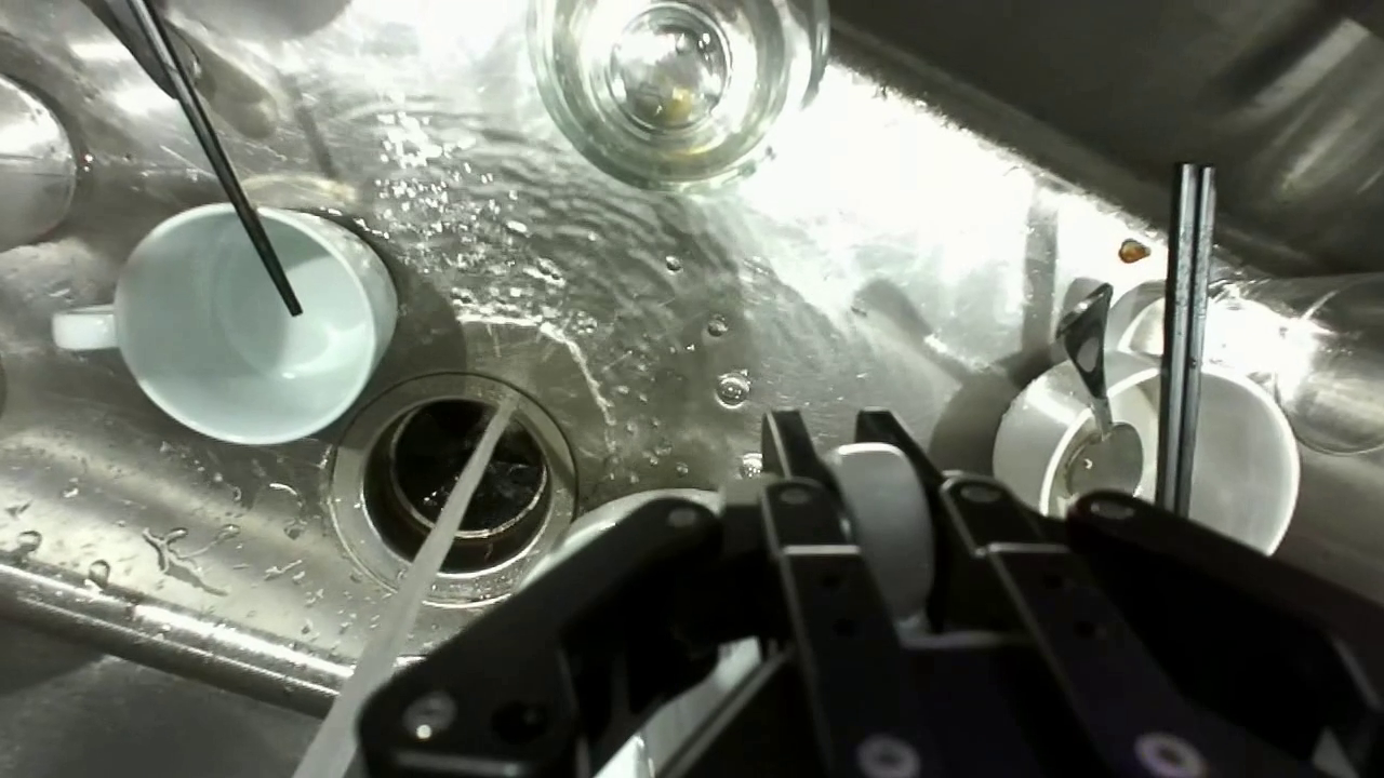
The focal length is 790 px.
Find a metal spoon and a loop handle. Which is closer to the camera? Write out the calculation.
Metal spoon: pixel (1105, 456), depth ≈ 36.1 cm
Loop handle: pixel (886, 531), depth ≈ 13.4 cm
Compare the depths: 13.4 < 36.1
Closer to the camera: loop handle
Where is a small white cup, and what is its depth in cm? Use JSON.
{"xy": [1242, 454], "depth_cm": 33.3}
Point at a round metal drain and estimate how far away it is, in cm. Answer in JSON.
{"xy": [433, 454], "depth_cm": 38.5}
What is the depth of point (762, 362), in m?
0.378
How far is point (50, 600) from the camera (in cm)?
35.1
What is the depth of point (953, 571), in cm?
11.6
